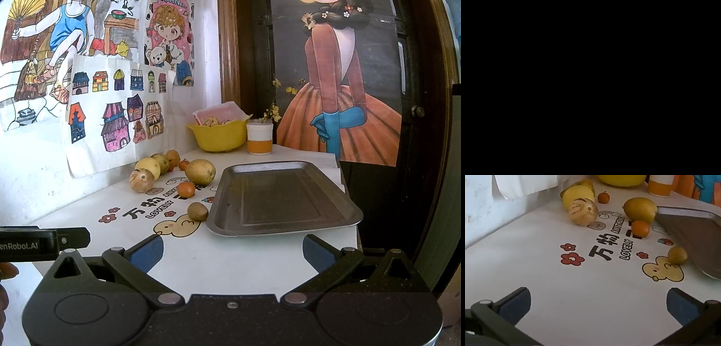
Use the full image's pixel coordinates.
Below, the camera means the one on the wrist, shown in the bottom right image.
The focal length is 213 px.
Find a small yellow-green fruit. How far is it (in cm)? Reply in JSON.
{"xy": [677, 255], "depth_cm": 29.1}
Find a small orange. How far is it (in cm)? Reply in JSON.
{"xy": [640, 228], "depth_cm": 35.8}
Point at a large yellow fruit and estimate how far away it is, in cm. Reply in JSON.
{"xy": [639, 209], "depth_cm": 39.4}
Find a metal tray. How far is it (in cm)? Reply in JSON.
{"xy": [716, 248], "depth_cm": 36.6}
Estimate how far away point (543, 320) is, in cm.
17.8
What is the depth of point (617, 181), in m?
0.643
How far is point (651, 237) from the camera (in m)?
0.374
